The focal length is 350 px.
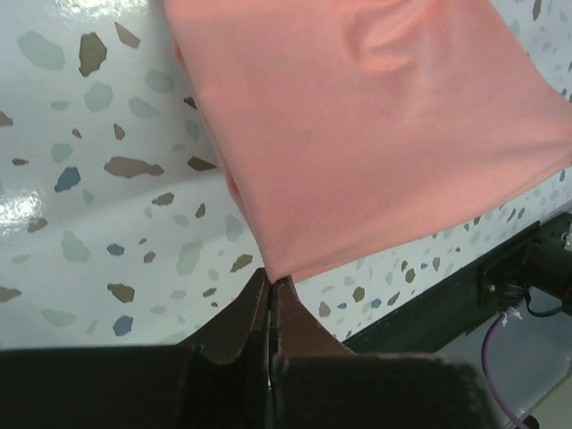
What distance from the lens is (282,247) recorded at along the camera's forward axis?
0.453ft

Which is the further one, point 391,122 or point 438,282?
point 438,282

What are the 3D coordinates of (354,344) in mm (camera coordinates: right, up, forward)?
(66, -134, 365)

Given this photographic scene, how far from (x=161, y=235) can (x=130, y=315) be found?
6.0 centimetres

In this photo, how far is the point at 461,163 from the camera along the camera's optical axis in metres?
0.19

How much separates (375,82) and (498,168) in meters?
0.09

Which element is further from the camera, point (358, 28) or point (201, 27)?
point (358, 28)

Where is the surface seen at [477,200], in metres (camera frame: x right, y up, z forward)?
(0.099, 0.009, 0.185)

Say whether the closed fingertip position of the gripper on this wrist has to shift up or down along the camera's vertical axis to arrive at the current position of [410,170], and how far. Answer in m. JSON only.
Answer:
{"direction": "up", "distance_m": 0.049}

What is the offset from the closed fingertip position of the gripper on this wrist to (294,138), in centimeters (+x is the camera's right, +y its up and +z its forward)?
(1.0, 6.4, 2.7)

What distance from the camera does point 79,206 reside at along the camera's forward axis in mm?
192

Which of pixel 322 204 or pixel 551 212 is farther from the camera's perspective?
pixel 551 212

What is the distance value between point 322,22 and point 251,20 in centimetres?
4.4

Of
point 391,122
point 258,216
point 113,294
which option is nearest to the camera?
point 258,216

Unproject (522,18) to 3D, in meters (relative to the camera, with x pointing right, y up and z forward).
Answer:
(0.210, 0.182, 0.314)

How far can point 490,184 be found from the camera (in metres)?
0.19

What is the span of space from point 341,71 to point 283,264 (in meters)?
0.13

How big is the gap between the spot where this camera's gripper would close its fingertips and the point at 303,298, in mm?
165

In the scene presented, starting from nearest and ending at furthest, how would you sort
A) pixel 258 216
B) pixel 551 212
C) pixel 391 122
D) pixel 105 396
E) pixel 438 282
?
1. pixel 105 396
2. pixel 258 216
3. pixel 391 122
4. pixel 438 282
5. pixel 551 212

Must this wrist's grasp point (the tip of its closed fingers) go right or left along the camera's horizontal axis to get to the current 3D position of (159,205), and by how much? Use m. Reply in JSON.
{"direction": "left", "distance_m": 0.073}

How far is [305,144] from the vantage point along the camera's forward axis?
175mm

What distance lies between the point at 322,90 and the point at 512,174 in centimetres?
11.8

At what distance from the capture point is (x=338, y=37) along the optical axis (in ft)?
0.68

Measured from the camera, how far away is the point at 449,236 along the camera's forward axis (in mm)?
384

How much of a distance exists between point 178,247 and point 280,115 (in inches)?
4.40

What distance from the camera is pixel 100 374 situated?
1.23 inches

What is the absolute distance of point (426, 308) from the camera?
0.41 metres
